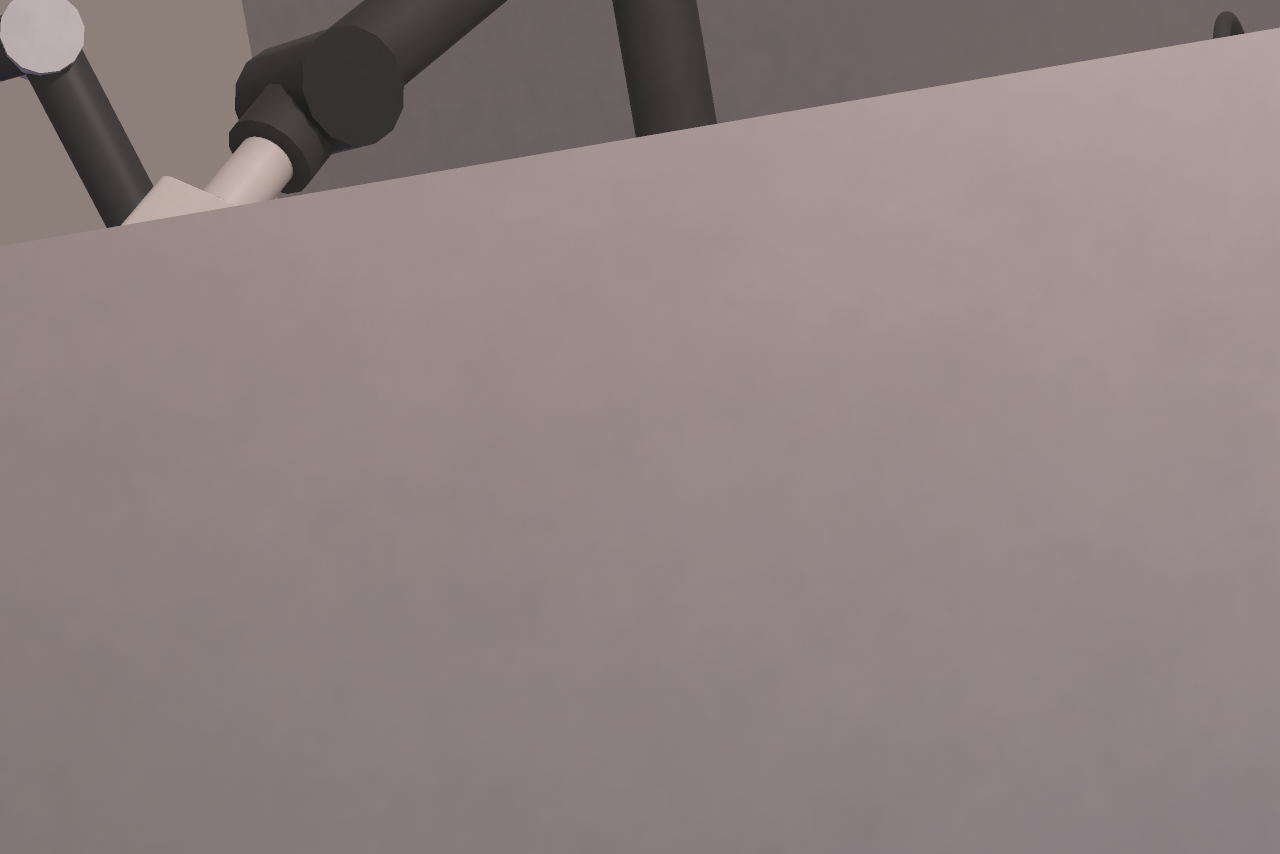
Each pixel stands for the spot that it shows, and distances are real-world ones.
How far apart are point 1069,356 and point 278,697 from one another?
1.262ft

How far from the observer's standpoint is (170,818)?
3.208 feet

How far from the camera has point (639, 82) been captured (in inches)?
65.56

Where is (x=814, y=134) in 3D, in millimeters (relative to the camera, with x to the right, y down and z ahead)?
(76, -128, 937)

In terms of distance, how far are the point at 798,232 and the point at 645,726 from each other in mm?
231

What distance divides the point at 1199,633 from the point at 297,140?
0.76 metres

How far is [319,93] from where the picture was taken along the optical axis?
1476mm

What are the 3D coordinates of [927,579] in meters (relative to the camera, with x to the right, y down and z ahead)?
(0.128, 0.068, 0.955)

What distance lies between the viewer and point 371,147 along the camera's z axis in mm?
6590

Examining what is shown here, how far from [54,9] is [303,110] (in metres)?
0.23

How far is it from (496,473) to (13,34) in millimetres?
777

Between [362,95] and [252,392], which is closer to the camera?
[252,392]

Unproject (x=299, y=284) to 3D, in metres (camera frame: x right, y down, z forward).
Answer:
(-0.151, -0.063, 0.951)

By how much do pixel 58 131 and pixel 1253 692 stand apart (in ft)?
3.30

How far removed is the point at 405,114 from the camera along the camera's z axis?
6.47 m

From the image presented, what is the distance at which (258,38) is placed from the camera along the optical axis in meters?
6.83

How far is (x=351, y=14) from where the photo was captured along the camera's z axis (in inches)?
60.42

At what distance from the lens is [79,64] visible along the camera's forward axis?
5.196 feet

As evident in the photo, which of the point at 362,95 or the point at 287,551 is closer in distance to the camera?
the point at 287,551

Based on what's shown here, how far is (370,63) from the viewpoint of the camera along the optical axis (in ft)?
4.94

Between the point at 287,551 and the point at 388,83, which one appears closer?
the point at 287,551
